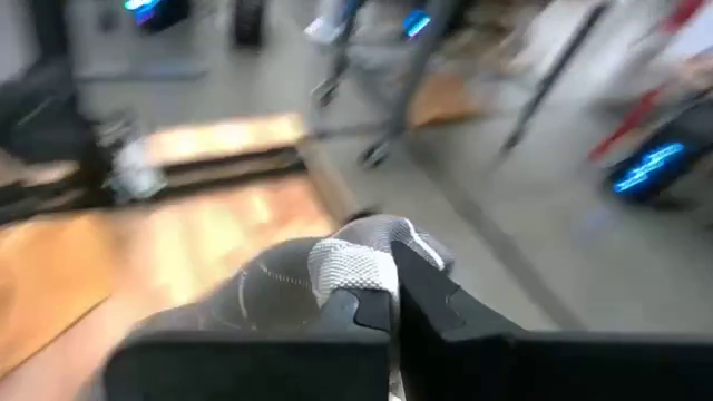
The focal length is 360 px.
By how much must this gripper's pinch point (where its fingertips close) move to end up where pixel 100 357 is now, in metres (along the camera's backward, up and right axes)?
(-0.323, -0.174, -0.319)

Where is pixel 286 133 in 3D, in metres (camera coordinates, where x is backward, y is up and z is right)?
(-0.778, 0.141, -0.148)

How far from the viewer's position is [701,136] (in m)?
2.08

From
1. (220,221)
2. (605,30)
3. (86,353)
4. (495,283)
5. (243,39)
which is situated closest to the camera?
(86,353)

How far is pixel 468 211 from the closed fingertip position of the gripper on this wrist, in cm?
193.8

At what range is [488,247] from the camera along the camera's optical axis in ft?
5.97

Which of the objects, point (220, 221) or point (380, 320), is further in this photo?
point (220, 221)

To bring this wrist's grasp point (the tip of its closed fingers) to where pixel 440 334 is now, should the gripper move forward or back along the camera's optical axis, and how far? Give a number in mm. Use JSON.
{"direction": "back", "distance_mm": 48}

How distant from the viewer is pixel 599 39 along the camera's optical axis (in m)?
3.62

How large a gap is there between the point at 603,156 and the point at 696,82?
71.1 centimetres

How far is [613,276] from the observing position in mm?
1949

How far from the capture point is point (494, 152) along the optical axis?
2387 mm

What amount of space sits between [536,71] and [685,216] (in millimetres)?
1542

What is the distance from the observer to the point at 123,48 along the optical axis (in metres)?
2.04

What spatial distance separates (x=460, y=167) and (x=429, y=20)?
100.3 cm

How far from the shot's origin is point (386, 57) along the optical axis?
182.2cm

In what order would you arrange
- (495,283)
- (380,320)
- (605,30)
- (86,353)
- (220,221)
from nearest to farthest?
(380,320), (86,353), (220,221), (495,283), (605,30)

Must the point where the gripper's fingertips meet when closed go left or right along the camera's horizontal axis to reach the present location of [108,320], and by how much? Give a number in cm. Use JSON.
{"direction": "left", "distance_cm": 32.9}

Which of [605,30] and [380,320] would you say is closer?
[380,320]

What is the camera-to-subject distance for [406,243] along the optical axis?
0.334ft

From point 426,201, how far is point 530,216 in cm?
66.6

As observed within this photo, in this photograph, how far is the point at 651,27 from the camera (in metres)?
3.39

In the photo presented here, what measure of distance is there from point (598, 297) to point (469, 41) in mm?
1599

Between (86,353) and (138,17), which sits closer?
(86,353)

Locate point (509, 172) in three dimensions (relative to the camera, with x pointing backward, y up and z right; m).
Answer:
(-2.289, 0.169, 0.984)

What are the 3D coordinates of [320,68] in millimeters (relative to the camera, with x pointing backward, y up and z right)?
(-2479, 896, -242)

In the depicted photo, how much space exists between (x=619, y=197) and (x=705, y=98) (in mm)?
776
